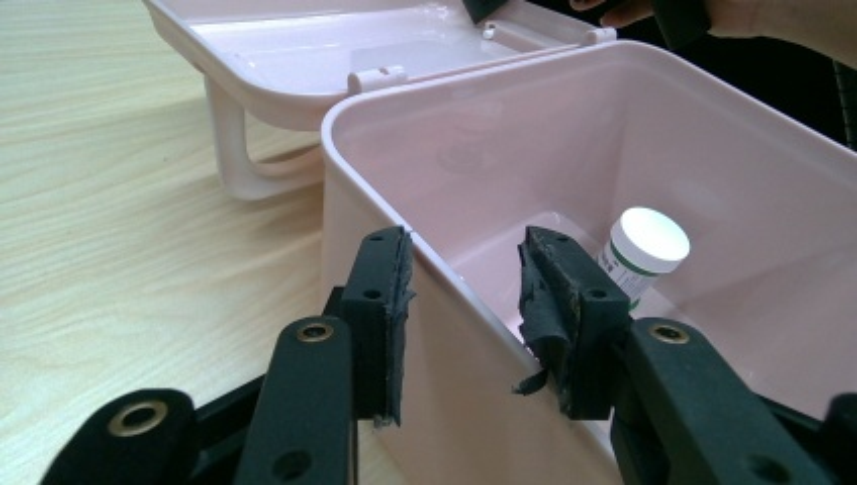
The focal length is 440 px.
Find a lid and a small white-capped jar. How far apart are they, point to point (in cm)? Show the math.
Lid: pixel (271, 45), depth ≈ 24.3 cm
Small white-capped jar: pixel (647, 247), depth ≈ 24.0 cm
Offset in the image plane ≈ 23.6 cm
Depth offset = 24.3 − 24.0 = 0.3 cm
Straight-line distance = √(offset in the image plane² + depth offset²) = √(23.6² + 0.3²) = 23.6 cm
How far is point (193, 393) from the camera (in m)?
0.189
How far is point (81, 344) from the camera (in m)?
0.193
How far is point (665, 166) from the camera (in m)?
0.262
